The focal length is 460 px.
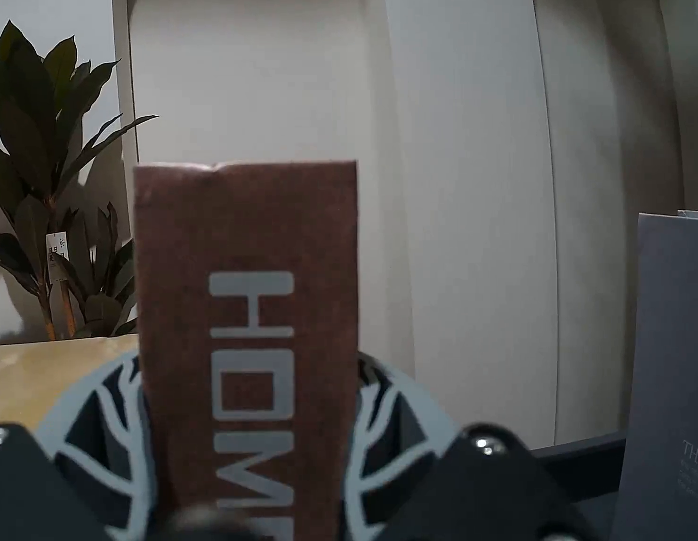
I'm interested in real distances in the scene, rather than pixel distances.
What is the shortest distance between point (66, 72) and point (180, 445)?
1.116 meters

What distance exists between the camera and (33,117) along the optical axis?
88.9 centimetres

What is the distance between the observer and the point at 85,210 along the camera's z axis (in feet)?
3.762

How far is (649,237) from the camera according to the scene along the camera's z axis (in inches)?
9.85

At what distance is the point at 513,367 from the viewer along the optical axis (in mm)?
1537

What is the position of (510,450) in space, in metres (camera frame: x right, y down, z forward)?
(0.030, 0.033, 0.088)

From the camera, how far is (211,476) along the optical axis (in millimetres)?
98

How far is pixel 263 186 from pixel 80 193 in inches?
50.53

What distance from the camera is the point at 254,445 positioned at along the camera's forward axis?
9.9cm

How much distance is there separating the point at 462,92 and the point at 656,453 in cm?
129.7

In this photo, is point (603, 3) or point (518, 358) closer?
point (518, 358)

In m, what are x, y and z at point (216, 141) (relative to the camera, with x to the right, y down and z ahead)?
(-0.412, -0.411, 1.399)

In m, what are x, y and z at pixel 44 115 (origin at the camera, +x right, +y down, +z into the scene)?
(-0.691, -0.353, 0.902)

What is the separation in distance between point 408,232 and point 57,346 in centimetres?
101.5

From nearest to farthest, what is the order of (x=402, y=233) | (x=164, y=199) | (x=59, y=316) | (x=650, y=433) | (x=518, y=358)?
(x=164, y=199) → (x=650, y=433) → (x=59, y=316) → (x=402, y=233) → (x=518, y=358)

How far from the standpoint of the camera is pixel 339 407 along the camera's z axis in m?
0.101

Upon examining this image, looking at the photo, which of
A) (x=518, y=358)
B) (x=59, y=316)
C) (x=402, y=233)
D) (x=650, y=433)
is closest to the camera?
(x=650, y=433)

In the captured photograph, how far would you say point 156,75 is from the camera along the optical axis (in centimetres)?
132.2

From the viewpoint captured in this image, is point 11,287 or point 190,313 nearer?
point 190,313

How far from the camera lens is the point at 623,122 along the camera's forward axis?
175.1cm

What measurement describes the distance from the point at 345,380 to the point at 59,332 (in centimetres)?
127.5

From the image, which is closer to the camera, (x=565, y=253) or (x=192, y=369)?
(x=192, y=369)

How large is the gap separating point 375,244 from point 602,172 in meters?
0.923
